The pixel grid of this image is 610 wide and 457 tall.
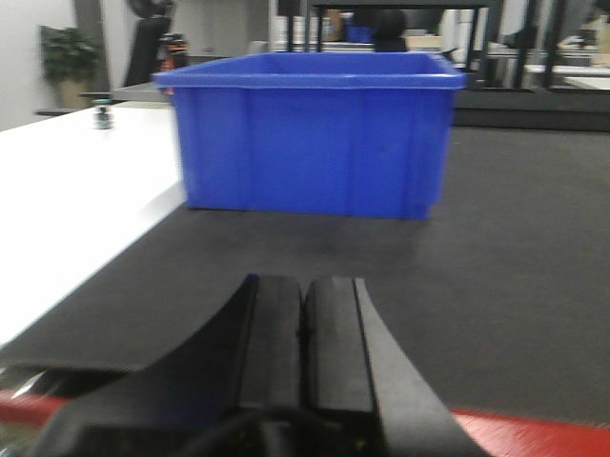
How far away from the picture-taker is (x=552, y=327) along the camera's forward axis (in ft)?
1.229

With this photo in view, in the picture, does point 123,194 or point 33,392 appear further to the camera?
point 123,194

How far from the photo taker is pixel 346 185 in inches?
23.41

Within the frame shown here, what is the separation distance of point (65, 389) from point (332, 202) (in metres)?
0.377

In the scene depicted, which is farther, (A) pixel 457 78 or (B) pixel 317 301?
(A) pixel 457 78

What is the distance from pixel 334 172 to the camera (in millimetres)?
590

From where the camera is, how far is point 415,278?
0.446 m

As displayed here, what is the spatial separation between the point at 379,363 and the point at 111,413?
4.6 centimetres

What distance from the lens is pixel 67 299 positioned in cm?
41.5

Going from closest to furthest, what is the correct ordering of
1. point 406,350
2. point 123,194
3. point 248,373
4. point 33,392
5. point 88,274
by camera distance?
point 248,373 < point 33,392 < point 406,350 < point 88,274 < point 123,194

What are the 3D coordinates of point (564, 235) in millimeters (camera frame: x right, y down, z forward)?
(305, 31, 538)

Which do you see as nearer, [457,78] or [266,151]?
[457,78]

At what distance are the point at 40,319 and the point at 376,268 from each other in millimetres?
297

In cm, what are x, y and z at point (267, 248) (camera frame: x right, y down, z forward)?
(-2.9, 4.4, 50.7)

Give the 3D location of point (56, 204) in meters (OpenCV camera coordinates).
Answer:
(-0.329, -0.005, 0.659)

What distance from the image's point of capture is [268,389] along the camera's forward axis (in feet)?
0.241

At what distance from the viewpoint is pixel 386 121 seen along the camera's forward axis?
21.75 inches

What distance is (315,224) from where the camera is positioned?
1.874ft

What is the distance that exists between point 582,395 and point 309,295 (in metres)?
0.281

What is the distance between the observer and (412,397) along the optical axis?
0.251 feet

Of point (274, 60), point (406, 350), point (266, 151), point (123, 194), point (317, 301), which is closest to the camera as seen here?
point (317, 301)

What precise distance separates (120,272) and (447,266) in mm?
319

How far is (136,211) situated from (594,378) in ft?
1.682
